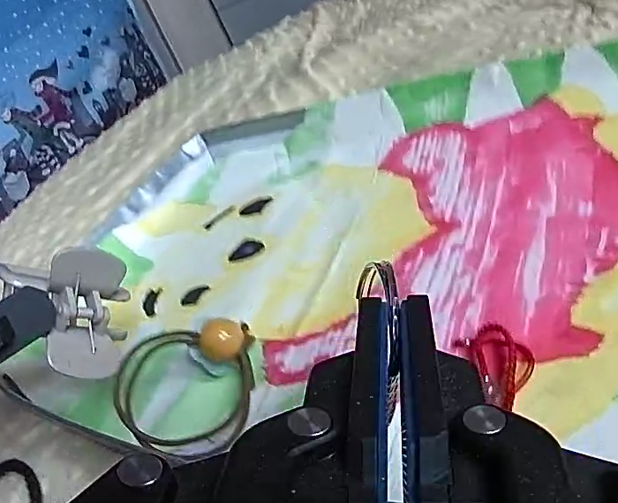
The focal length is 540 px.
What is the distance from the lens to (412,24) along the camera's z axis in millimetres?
490

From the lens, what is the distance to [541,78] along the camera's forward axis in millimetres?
275

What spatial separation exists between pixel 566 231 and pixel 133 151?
0.43 m

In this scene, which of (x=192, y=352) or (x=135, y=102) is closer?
(x=192, y=352)

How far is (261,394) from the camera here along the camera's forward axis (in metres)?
0.21

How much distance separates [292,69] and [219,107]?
0.08 meters

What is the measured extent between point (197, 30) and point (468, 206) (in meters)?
1.35

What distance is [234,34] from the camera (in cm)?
146.5

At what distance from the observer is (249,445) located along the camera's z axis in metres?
0.08

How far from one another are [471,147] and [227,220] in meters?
0.16

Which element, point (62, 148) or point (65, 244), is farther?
point (62, 148)

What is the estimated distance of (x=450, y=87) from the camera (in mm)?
306

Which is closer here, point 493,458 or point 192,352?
point 493,458

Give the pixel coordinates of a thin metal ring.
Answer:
(380,273)

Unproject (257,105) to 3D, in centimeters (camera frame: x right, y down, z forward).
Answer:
(-4.8, -12.9, 47.5)

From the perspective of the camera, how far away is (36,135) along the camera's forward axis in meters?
0.95

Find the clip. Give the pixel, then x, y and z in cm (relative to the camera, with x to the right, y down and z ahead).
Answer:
[83, 311], at (-9.3, 2.7, 20.9)

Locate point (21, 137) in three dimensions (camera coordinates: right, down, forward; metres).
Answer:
(-0.560, -0.196, 0.926)

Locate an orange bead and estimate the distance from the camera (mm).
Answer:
(222,339), 215 mm

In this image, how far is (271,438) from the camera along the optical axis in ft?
0.27
